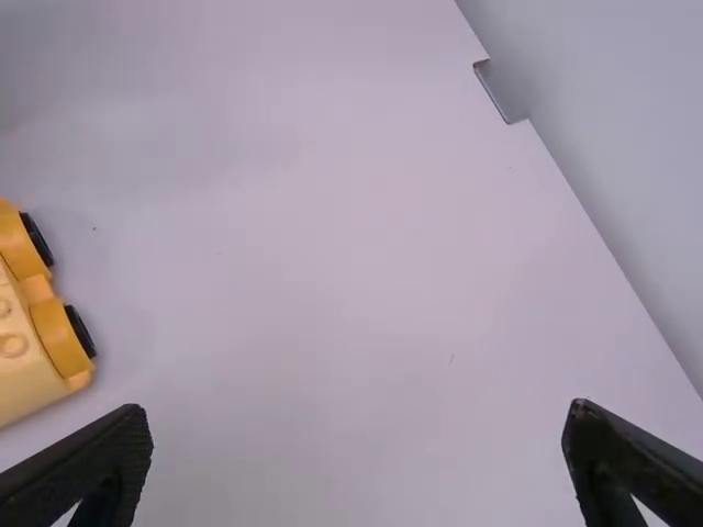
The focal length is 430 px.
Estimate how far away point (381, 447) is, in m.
0.249
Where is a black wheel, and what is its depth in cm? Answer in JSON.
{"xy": [35, 235], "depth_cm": 19.2}
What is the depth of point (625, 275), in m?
0.404
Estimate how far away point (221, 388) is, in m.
0.224
